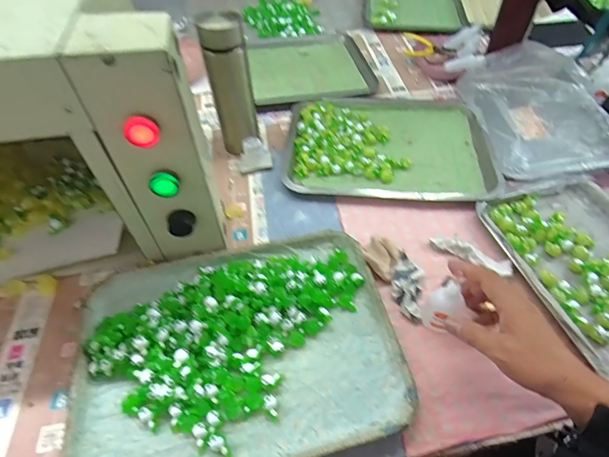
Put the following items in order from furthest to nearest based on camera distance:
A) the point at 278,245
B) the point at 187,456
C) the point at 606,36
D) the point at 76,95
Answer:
1. the point at 606,36
2. the point at 278,245
3. the point at 187,456
4. the point at 76,95

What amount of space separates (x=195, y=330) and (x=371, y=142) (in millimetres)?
424

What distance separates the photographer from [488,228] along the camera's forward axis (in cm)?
53.1

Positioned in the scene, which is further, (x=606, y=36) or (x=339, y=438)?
(x=606, y=36)

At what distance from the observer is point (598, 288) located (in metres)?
0.46

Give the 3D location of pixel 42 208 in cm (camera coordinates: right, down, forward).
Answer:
(-37.0, -2.9, 58.6)

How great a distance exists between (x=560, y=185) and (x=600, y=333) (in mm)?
231

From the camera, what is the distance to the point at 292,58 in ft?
2.81

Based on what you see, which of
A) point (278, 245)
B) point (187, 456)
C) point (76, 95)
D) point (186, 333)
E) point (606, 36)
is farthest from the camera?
point (606, 36)

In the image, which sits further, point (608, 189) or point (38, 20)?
point (608, 189)

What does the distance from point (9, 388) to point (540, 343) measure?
1.792 feet

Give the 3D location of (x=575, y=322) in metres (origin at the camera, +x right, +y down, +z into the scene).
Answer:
(0.322, 0.112, 0.436)

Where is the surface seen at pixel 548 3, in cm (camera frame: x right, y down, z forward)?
(57.6, -53.0, 87.3)

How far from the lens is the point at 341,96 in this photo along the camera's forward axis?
755mm

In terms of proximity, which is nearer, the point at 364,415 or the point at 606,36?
the point at 364,415

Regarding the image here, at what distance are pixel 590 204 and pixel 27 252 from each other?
2.608ft

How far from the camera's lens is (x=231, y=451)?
38.4 cm

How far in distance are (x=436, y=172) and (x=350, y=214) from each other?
0.17 metres

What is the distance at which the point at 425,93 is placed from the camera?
767mm

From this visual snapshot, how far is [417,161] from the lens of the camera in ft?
2.10

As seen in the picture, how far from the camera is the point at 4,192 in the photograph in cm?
59.9

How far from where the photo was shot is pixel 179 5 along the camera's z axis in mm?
1009

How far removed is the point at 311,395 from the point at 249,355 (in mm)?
81
